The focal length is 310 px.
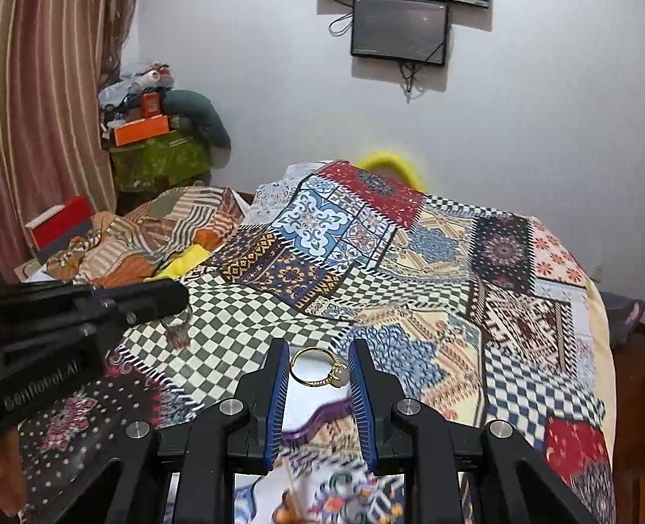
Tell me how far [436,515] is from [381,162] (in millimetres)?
1430

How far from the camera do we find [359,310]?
427 mm

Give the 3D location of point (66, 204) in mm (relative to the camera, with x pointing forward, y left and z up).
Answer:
(875, 998, 236)

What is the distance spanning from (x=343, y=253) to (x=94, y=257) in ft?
2.37

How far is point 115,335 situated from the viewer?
101 mm

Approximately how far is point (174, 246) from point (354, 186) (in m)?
0.59

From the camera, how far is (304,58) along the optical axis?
1.22 meters

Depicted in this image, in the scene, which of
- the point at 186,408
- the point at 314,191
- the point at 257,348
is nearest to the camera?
the point at 186,408

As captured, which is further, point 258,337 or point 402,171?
point 402,171

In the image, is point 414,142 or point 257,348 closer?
point 257,348

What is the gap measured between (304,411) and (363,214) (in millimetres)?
451

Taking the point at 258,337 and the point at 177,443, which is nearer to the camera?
the point at 177,443

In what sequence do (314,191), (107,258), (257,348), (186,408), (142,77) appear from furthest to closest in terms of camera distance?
(142,77) > (107,258) > (314,191) > (257,348) > (186,408)

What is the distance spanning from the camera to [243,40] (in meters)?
1.25

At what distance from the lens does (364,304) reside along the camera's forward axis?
44.4 cm

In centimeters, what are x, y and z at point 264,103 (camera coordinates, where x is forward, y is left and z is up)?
(141.7, 29.4, 82.4)

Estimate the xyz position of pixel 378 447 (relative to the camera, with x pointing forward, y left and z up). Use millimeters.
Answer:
(67, -15, -47)

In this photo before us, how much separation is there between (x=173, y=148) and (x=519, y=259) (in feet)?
5.16

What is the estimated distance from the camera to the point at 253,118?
1.49m

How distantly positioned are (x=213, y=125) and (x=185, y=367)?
4.904 ft

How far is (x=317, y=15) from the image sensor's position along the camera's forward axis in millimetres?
1080

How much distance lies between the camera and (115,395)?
265 mm

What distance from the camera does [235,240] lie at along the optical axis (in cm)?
58.7
